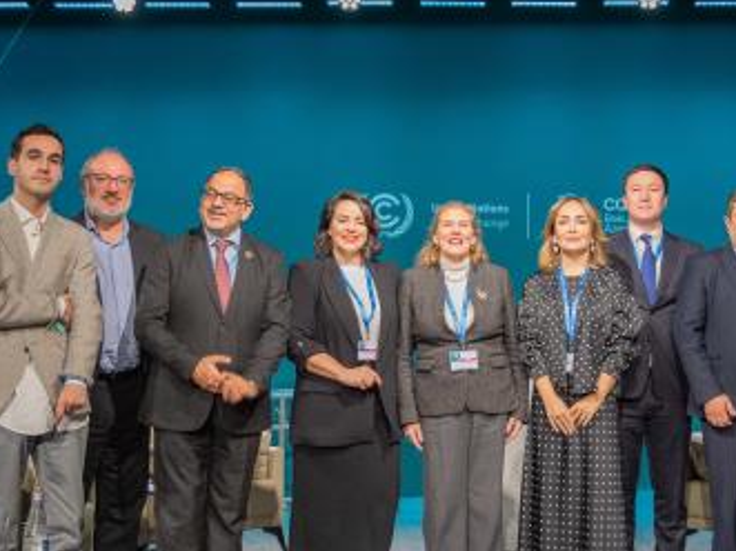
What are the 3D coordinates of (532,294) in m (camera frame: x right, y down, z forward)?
(0.61, 0.07, 4.12)

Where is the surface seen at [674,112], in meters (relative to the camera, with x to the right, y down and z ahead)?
(2.21, -1.18, 7.91)

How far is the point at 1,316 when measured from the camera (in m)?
3.60

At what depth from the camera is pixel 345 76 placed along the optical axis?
8145 millimetres

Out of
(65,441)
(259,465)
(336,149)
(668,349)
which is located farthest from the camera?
(336,149)

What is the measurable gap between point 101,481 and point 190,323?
714 millimetres

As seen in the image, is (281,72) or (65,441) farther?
(281,72)

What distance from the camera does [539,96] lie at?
26.3 ft

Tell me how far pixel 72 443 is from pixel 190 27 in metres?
5.10

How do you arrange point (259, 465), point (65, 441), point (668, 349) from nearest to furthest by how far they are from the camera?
point (65, 441), point (668, 349), point (259, 465)

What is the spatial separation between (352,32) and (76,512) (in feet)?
16.9

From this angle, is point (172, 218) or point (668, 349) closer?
point (668, 349)

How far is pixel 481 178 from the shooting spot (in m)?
8.00

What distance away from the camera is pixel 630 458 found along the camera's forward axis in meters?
4.36

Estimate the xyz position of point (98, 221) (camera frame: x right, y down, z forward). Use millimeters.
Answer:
(-985, -204, 4243)

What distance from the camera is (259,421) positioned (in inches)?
154

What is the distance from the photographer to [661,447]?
174 inches

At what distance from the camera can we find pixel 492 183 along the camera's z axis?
315 inches

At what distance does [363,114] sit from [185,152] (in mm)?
1304

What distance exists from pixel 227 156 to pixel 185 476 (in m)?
4.60

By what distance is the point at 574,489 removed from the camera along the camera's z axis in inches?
156

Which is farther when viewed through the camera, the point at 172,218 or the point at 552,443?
the point at 172,218

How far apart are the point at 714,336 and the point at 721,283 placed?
20 centimetres
